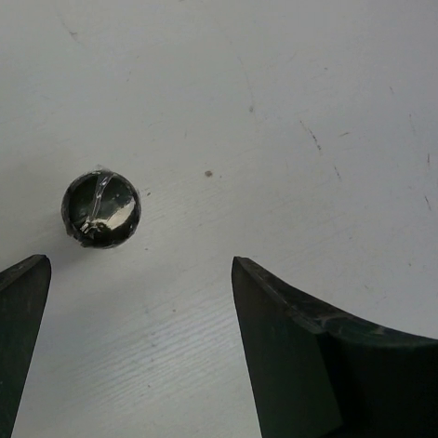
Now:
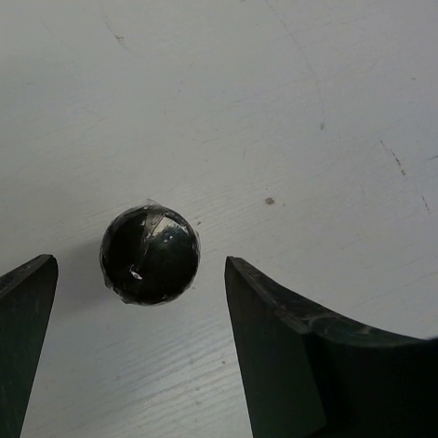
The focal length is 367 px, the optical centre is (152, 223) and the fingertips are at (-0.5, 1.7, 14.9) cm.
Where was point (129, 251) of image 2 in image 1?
[84, 206]
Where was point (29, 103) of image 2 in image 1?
out of view
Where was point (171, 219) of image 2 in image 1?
[117, 180]
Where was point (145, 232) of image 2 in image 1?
[96, 190]
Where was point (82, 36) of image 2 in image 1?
[40, 32]
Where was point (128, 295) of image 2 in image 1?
[86, 239]
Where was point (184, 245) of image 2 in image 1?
[128, 201]
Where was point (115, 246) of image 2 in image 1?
[73, 202]
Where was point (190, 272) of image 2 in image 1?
[134, 222]
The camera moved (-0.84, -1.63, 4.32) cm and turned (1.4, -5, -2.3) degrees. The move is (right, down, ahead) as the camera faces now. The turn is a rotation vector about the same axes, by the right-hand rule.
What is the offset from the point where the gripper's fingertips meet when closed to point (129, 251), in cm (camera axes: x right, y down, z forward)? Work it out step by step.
In image 1: (84, 206)
Lens distortion: small
Without the rotation = (84, 206) rotated by (-1.4, 5, 2.3) degrees = (117, 213)
Disparity in y = 213 − 251 = -38 px
Pixels from centre = 213 − 223 = -10 px
Depth = (focal length × move down − pixels from centre × move ahead) / disparity = (367 × (-1.63) − (-10) × 4.32) / (-38) = (-598.21 − (-43.2)) / (-38) = -555.01 / (-38) = 14.6 cm
Right of the camera = (x − centre x) × depth / focal length = (129 − 152) × 14.6 / 367 = -0.9 cm
Down from the camera = (y − centre y) × depth / focal length = (251 − 223) × 14.6 / 367 = 1.1 cm
From the fingertips = (right, down, depth) − fingertips = (-0.9, 1.1, 14.6) − (-0.5, 1.7, 14.9) = (-0.4, -0.6, -0.3) cm
Between the fingers? yes
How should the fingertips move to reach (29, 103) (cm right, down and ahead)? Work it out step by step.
In image 1: out of view, so can't triangulate
Depth by eye ≈ 25.4 cm
Right of the camera = (x − centre x) × depth / focal length = (29 − 152) × 25.4 / 367 = -8.5 cm
Down from the camera = (y − centre y) × depth / focal length = (103 − 223) × 25.4 / 367 = -8.3 cm
From the fingertips = (right, down, depth) − fingertips = (-8.5, -8.3, 25.4) − (-0.5, 1.7, 14.9) = (-8.0, -10.0, 10.5) cm
Between the fingers? no
